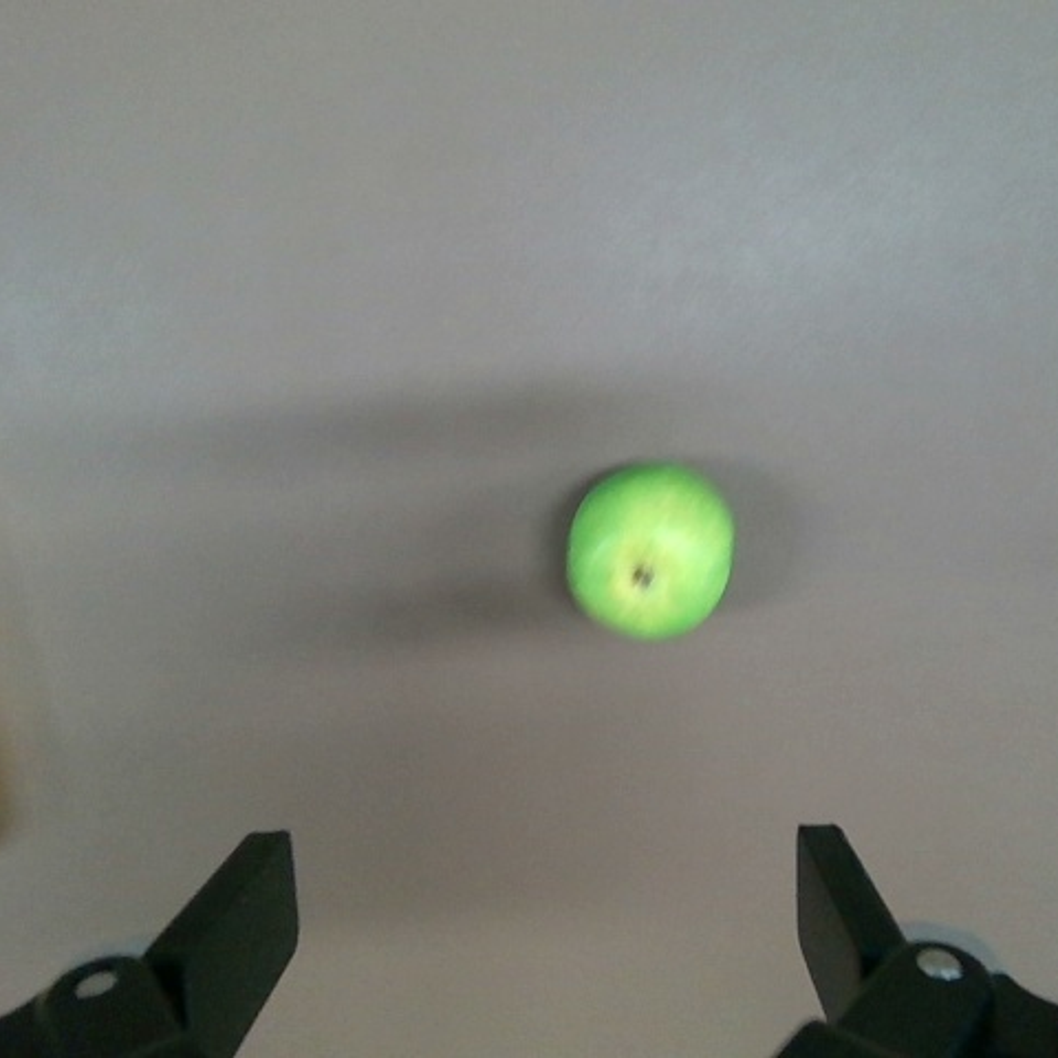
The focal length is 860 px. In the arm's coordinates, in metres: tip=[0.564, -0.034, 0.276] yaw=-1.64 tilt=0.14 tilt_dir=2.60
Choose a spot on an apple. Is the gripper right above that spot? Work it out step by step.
Apple: at (653, 527)
Going straight down, the gripper lands at: (604, 549)
Offset right in the picture ≈ 0.021 m
Offset up in the picture ≈ 0.010 m
Picture right, in the arm's axes = (cos(yaw), sin(yaw)) = (cos(-1.64), sin(-1.64)) = (-0.069, -0.998)
Picture up, in the arm's axes = (-sin(yaw), cos(yaw)) = (0.998, -0.069)
Move = offset right · picture right + offset up · picture up = 0.021 · (-0.069, -0.998) + 0.010 · (0.998, -0.069) = (0.009, -0.022) m
Target = tip + move = (0.564, -0.034) + (0.009, -0.022) = (0.573, -0.056) m
Distance to move = √(0.009² + (-0.022)²) = 0.024 m
Lined up (within 0.02 m)? 0.024 ≥ 0.02, so no
